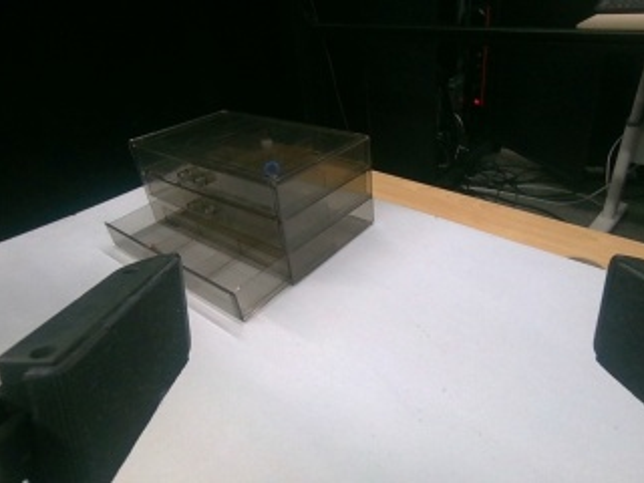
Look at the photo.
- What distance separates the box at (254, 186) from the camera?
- roughly 0.377 meters
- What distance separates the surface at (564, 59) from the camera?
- roughly 1.655 meters
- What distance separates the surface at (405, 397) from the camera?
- roughly 0.295 meters
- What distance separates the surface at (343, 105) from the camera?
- roughly 1.668 meters
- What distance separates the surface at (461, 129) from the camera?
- roughly 2.050 meters
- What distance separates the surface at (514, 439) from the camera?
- roughly 0.261 meters
